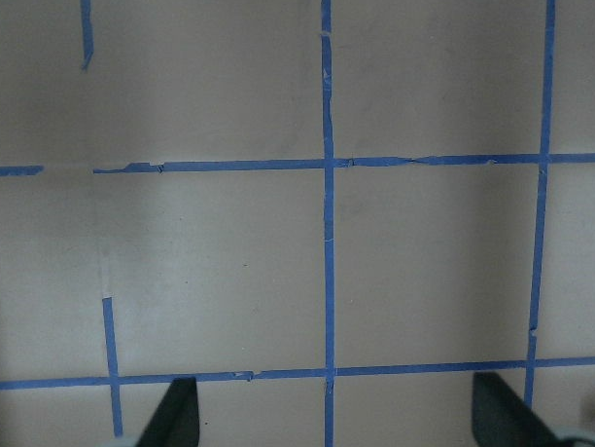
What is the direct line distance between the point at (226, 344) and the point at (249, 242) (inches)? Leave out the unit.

4.8

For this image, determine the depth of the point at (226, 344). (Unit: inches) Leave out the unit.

20.3

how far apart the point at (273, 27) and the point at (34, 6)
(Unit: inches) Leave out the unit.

9.5

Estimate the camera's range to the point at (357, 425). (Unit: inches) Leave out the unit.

21.2

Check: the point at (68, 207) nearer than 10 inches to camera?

No.

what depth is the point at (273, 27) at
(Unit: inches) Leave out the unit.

18.2

